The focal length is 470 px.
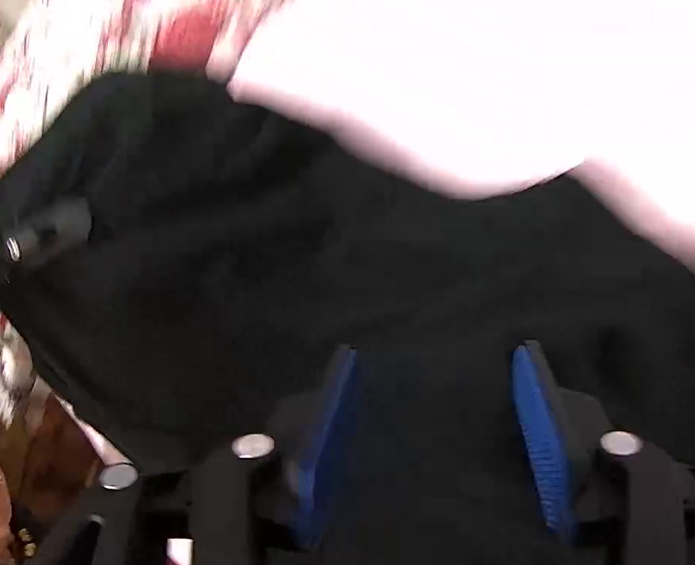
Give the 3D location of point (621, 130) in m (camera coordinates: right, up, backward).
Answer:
(0.139, 0.077, -0.202)

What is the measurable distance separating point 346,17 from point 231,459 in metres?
0.368

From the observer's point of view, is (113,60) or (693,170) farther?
(113,60)

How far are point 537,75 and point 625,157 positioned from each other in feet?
0.257

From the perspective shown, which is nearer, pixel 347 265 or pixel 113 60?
pixel 347 265

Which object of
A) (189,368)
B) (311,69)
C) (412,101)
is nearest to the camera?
(189,368)

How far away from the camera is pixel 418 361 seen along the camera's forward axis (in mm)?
202

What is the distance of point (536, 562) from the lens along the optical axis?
152 mm

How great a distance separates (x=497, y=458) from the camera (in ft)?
0.574

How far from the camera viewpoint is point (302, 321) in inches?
8.98

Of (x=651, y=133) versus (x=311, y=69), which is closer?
(x=651, y=133)

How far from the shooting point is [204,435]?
21.2 cm

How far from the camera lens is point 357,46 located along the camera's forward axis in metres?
0.328

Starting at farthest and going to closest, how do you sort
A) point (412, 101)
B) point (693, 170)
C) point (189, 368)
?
point (412, 101), point (189, 368), point (693, 170)

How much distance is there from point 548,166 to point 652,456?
0.186m

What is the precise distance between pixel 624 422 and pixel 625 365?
2.4 centimetres

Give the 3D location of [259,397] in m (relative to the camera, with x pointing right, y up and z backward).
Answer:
(-0.043, -0.054, -0.216)

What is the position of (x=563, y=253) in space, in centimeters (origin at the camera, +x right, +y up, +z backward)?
(9.2, 1.2, -18.7)

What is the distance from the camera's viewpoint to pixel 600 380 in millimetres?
164

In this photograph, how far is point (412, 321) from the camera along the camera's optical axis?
211 mm

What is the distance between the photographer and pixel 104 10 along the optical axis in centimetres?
37.5

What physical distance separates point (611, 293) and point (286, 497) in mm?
157

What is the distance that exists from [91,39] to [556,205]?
0.443 meters
